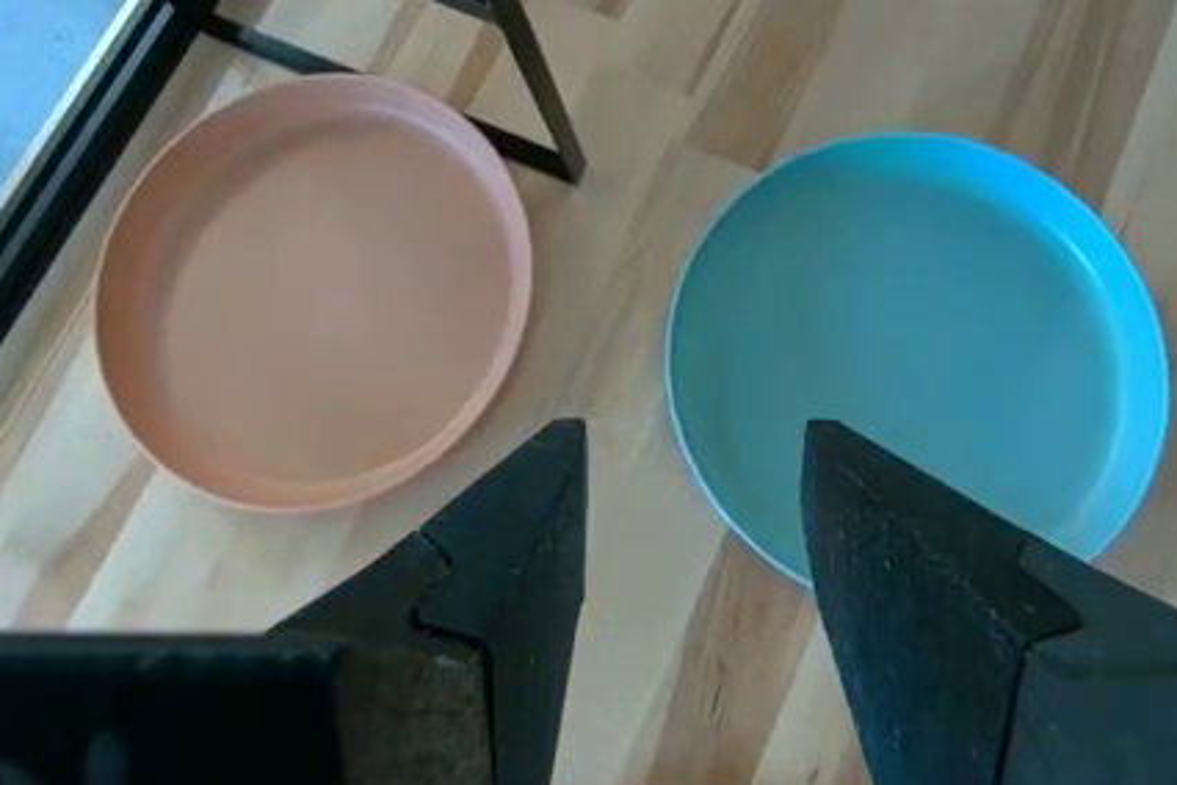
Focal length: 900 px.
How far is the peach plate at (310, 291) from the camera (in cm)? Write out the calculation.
Physical size ~ 18.5 cm
Edges: (105, 385), (520, 203)
Size in the image = sqrt((520 - 105)**2 + (385 - 203)**2) = 453 px
Depth = focal length * physical size / size in the image = 900 * 18.5 / 453 = 36.8 cm
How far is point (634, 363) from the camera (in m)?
0.367
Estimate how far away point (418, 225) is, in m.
0.390
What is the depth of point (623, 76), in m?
0.403
